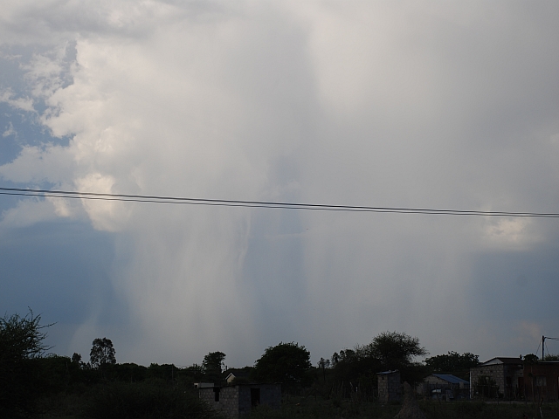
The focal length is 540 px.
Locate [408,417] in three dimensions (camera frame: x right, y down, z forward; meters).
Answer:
(6.69, 10.81, 27.98)

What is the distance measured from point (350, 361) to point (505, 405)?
1201 inches

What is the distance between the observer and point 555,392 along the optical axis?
4632 cm

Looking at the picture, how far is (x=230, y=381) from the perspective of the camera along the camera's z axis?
260 ft

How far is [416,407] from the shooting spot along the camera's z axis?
2857 centimetres

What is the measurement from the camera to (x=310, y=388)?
72491mm

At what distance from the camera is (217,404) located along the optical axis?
1396 inches

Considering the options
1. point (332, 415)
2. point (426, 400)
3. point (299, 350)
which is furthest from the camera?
point (299, 350)

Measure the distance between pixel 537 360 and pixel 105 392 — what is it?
126 feet

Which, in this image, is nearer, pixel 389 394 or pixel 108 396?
pixel 108 396

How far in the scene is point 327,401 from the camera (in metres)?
40.6

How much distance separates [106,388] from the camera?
84.9 feet

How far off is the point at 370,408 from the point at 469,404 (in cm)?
591

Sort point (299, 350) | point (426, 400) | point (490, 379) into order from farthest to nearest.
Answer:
point (299, 350) > point (490, 379) > point (426, 400)

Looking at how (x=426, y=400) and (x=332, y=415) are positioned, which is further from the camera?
(x=426, y=400)

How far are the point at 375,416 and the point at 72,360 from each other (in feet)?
127

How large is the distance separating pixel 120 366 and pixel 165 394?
50.5 metres

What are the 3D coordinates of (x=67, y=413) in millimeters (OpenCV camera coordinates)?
(-12177, 11717, 30765)

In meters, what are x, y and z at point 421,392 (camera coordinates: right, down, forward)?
(16.61, 21.41, 63.09)

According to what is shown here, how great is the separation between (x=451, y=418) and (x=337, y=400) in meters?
9.93

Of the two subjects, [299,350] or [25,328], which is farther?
[299,350]

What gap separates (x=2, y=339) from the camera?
19706 millimetres

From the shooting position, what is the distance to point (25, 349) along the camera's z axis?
2010 cm
